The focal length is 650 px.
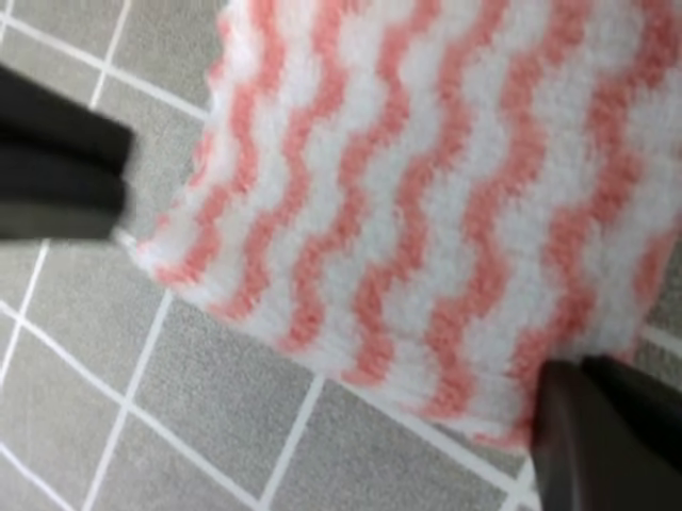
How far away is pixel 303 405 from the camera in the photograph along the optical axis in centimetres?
14.0

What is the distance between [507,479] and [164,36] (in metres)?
0.127

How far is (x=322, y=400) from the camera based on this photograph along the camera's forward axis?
0.138 metres

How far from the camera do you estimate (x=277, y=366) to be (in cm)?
14.3

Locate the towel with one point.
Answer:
(425, 192)

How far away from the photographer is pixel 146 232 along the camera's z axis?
0.162 metres

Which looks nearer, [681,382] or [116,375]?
[681,382]

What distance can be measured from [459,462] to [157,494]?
0.249ft

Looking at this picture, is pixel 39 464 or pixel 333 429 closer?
pixel 333 429

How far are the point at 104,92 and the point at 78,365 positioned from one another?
0.234ft

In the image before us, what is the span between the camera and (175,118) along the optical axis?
159 millimetres

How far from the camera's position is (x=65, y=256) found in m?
0.174

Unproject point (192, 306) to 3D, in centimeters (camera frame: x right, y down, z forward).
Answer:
(-3.3, 0.8, 15.5)

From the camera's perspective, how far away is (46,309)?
176 mm

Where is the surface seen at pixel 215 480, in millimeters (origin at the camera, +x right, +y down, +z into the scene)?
(-26, 48, 150)

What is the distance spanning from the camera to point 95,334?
169 mm

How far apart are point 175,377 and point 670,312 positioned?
0.107 meters

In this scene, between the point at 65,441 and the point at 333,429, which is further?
the point at 65,441
